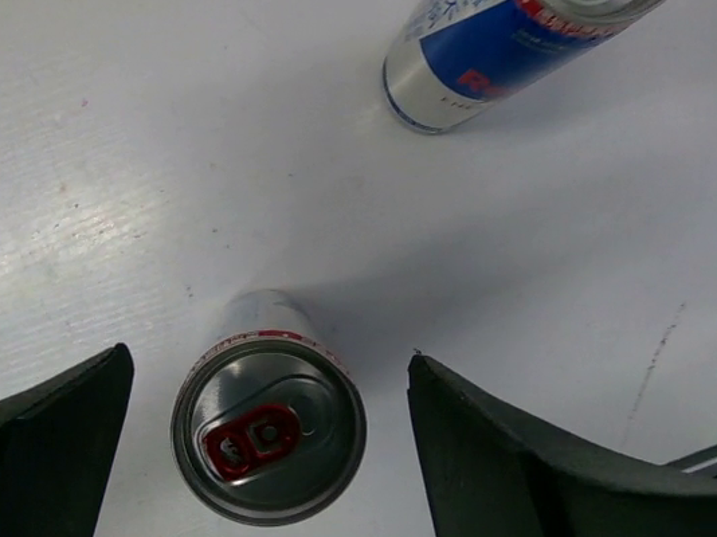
1. how far left-right is the thin dark scratch near 677,317 relative to the hand
No need to be exact.
0.22 m right.
2. How much distance separates the camera from the thin dark scratch near 677,317? No need to be exact.
The thin dark scratch near 677,317 sits about 0.28 m away.
3. In a straight line, how far is the can near 269,418 from the fingertips? No need to be exact.
Distance is 0.02 m.
